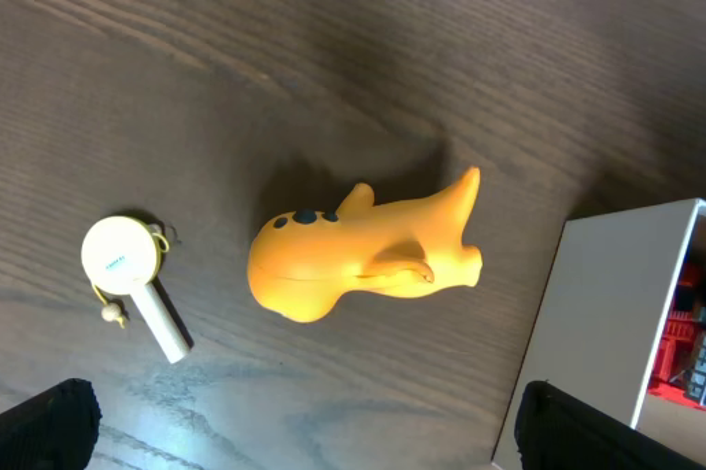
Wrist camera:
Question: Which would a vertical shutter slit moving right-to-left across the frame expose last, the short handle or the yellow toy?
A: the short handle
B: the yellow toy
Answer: A: the short handle

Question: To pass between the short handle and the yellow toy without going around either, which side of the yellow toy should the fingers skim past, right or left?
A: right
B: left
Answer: B: left

